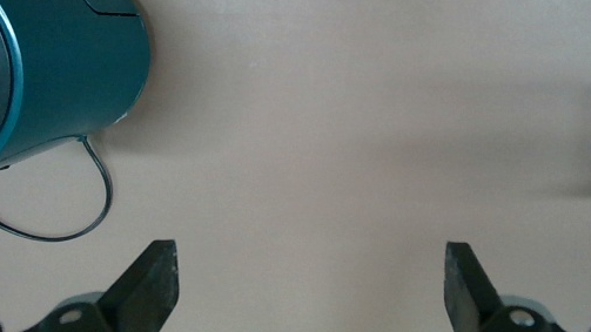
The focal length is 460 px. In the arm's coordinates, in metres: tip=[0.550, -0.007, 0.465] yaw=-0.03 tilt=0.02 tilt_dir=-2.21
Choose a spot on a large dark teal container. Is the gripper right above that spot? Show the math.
Large dark teal container: at (55, 53)
Where the gripper would land: (336, 110)
Gap right in the picture ≈ -0.250 m
Gap up in the picture ≈ 0.084 m
Picture right, in the arm's axes = (cos(yaw), sin(yaw)) = (cos(-0.03), sin(-0.03)) = (1.000, -0.030)
Picture up, in the arm's axes = (-sin(yaw), cos(yaw)) = (0.030, 1.000)
Move = gap right * picture right + gap up * picture up = -0.250 * (1.000, -0.030) + 0.084 * (0.030, 1.000) = (-0.247, 0.091) m
Goal = tip + move = (0.550, -0.007) + (-0.247, 0.091) = (0.303, 0.084) m
Distance to move = sqrt((-0.247)^2 + 0.091^2) = 0.263 m
Lined up (within 0.02 m)? 0.263 >= 0.02, so no
